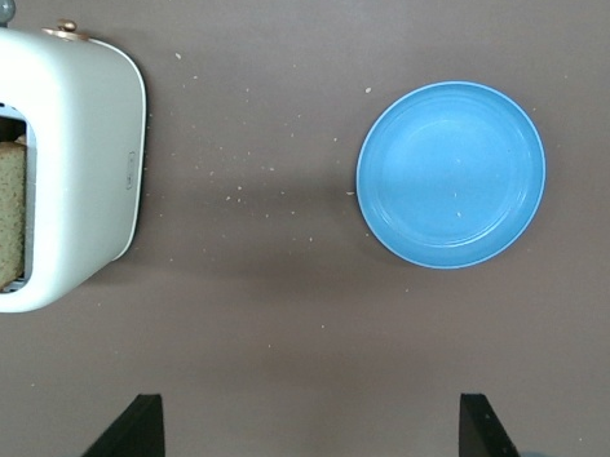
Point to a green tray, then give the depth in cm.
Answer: I can't find the green tray in this picture.
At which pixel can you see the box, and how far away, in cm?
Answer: I don't see any box in this image.
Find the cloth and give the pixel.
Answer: I'd need a view that shows the cloth, and this one doesn't.
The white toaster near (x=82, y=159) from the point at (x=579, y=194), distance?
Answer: The distance is about 49.5 centimeters.
